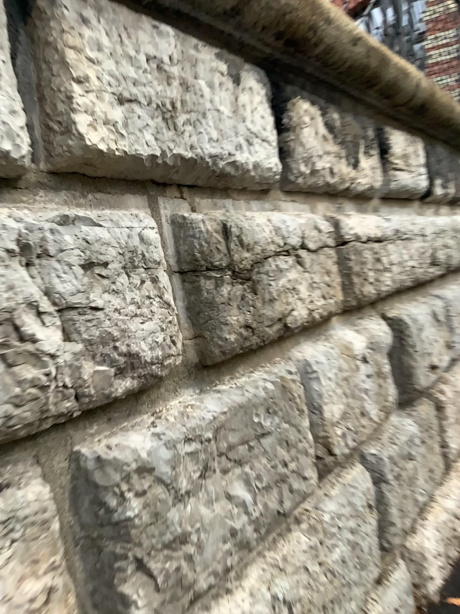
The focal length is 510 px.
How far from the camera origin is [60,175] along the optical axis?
3.30 feet

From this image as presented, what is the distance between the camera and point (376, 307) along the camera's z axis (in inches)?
86.0

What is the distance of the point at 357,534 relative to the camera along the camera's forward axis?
1588 mm

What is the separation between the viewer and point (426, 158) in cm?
286

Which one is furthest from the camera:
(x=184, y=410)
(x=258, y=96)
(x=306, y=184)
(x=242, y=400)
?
(x=306, y=184)

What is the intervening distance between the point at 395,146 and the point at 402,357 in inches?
38.0

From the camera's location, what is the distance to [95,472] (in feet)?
2.88

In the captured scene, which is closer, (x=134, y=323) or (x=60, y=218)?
(x=60, y=218)

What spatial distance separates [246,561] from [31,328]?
79cm

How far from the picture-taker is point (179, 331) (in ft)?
3.73

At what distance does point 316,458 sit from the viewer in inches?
61.3

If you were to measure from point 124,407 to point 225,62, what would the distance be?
884mm

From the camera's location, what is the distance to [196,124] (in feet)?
3.87

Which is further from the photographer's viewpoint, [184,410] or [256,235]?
[256,235]

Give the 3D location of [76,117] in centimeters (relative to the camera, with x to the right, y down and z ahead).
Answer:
(-27, -33, 92)

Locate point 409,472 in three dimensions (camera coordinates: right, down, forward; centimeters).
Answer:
(73, 69, 206)

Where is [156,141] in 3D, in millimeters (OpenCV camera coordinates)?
(-155, -335, 1081)

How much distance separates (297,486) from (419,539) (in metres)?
1.20

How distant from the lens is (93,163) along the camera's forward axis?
3.22 feet

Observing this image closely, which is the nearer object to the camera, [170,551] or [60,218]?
[60,218]

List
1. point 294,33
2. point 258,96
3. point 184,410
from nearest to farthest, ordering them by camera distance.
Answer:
point 184,410 < point 258,96 < point 294,33

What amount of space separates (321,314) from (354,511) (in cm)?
63

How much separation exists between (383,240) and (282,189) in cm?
66
